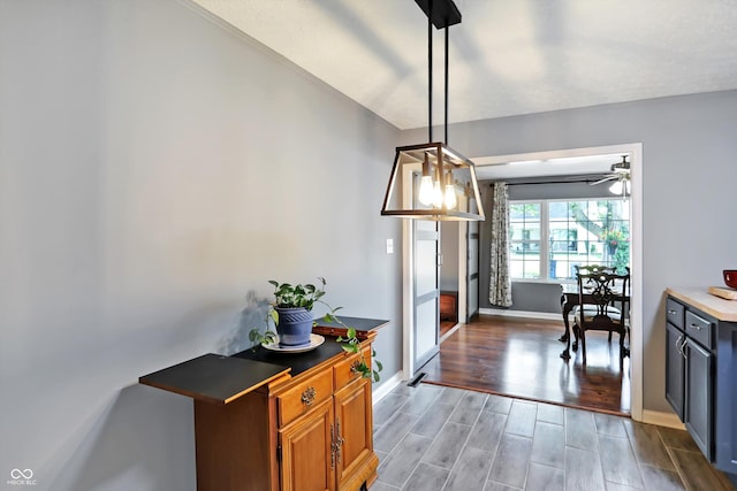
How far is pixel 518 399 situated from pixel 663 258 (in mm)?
1532

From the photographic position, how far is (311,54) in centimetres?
212

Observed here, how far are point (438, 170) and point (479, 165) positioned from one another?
75.4 inches

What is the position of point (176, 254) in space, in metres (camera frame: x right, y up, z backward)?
(-0.78, -0.04, -1.56)

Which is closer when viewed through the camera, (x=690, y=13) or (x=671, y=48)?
(x=690, y=13)

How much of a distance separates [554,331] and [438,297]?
7.42 feet

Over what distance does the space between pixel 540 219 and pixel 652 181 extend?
12.1 ft

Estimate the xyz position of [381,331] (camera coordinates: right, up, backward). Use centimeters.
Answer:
(11, -73, -326)

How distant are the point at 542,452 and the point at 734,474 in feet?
3.13

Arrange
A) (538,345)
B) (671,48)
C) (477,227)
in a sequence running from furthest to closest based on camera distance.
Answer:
(477,227) > (538,345) > (671,48)

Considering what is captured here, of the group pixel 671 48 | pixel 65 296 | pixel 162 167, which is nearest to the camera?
pixel 65 296

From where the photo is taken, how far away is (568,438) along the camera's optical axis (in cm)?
256

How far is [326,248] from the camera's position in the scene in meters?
2.52

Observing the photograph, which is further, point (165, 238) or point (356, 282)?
point (356, 282)

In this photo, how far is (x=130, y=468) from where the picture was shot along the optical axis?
4.62 feet

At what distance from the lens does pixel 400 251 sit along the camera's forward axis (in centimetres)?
357

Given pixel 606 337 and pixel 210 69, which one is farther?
pixel 606 337

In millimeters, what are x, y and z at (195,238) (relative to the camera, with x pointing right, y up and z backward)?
(-740, 29, -1640)

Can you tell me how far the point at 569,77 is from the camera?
2445 mm

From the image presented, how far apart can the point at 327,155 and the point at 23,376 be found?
73.9 inches

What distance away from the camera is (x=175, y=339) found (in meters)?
1.56

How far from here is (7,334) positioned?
3.62 feet

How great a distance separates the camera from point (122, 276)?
4.52 feet
